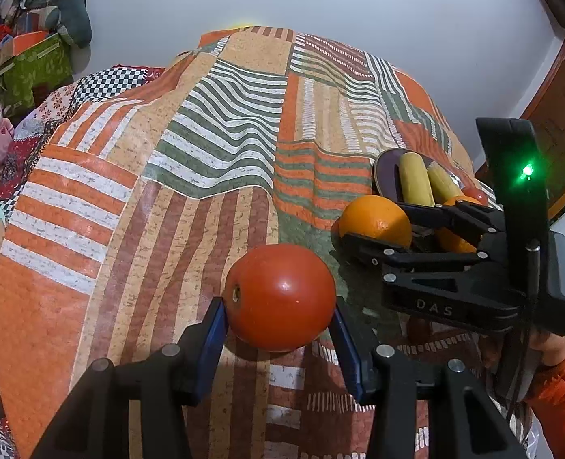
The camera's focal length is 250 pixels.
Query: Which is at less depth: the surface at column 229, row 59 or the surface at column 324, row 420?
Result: the surface at column 324, row 420
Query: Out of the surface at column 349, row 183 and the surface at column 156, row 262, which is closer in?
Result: the surface at column 156, row 262
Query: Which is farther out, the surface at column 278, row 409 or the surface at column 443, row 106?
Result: the surface at column 443, row 106
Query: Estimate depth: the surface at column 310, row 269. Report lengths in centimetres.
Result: 9.7 centimeters
